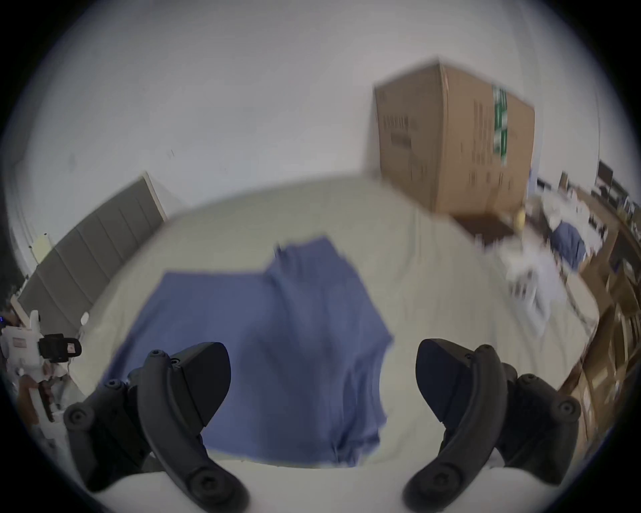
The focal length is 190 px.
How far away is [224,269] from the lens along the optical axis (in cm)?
48.6

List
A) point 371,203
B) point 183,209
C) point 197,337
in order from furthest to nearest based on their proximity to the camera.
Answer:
1. point 183,209
2. point 371,203
3. point 197,337

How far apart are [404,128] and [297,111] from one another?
0.564 meters

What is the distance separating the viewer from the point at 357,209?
0.647m

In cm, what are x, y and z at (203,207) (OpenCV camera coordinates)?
(-72.6, -30.4, 101.2)

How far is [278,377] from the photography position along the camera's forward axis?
209mm

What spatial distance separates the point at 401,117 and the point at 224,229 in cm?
85.4

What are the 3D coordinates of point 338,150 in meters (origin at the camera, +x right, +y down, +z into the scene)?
(0.101, -0.602, 0.964)

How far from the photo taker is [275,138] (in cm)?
89.5

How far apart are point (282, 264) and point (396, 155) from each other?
728mm

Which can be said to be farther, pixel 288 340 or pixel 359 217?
pixel 359 217

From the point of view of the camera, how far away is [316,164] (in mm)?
1006

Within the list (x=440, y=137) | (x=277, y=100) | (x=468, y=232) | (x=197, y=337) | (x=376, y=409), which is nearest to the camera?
(x=376, y=409)

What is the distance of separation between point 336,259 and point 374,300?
0.468ft

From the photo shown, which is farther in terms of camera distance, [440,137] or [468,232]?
[468,232]

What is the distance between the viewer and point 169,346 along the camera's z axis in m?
0.243

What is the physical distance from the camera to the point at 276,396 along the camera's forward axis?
201 millimetres

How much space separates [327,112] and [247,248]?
0.840 meters

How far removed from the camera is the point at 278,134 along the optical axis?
34.76 inches

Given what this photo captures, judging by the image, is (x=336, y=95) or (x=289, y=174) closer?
(x=336, y=95)

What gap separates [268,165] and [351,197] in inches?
22.42

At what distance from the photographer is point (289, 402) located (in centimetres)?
20.6

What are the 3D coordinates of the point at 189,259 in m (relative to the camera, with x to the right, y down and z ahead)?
(-0.454, 0.007, 0.562)
